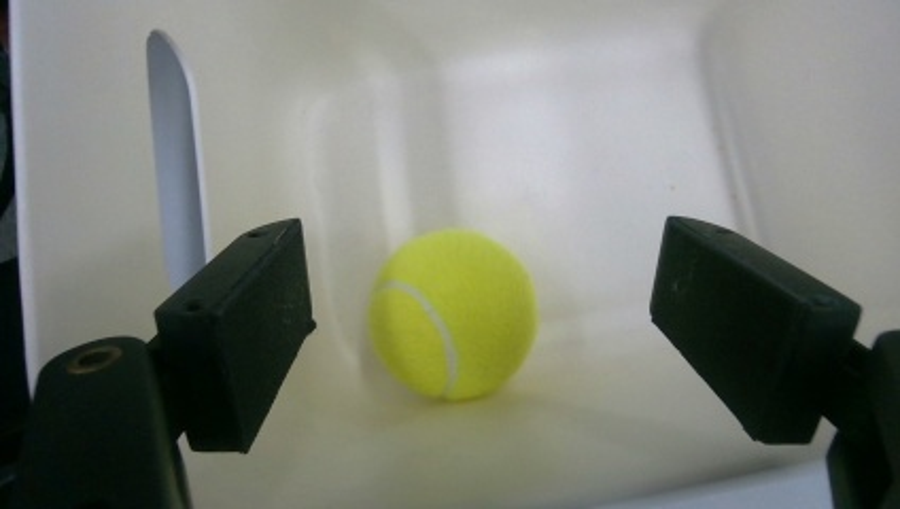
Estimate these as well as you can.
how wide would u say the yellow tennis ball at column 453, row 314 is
7.1cm

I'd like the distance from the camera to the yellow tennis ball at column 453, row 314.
18.8cm

